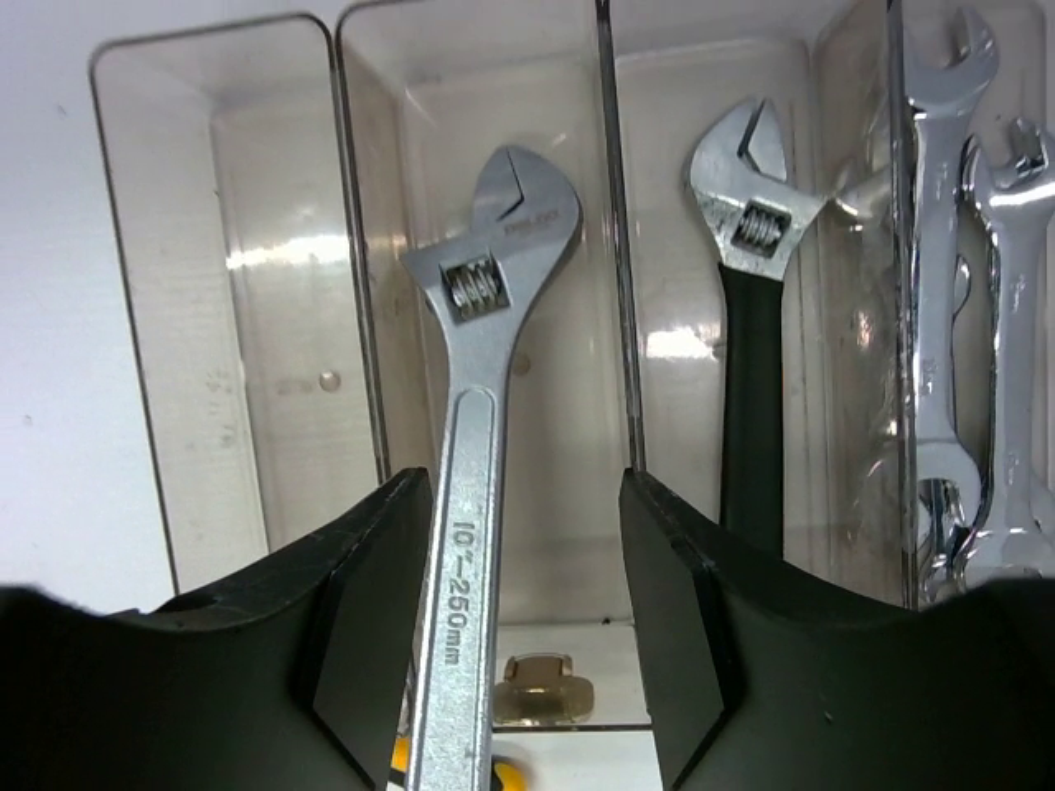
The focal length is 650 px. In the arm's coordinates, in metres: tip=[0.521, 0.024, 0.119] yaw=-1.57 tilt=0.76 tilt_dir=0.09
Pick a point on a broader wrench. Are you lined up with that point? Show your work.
Broader wrench: at (943, 94)
Spot straight below the gripper: (549, 416)
Error right in the picture ~ 0.139 m
Error up in the picture ~ 0.116 m
Picture right, in the arm's axes = (cos(yaw), sin(yaw)) = (cos(-1.57), sin(-1.57)) = (0.001, -1.000)
Picture up, in the arm's axes = (-sin(yaw), cos(yaw)) = (1.000, 0.001)
Move = error right * picture right + error up * picture up = 0.139 * (0.001, -1.000) + 0.116 * (1.000, 0.001) = (0.116, -0.139) m
New position = tip + move = (0.521, 0.024) + (0.116, -0.139) = (0.637, -0.115) m
Distance to move = sqrt(0.116**2 + (-0.139)**2) = 0.181 m
Lined up (within 0.02 m)? 0.181 >= 0.02, so no
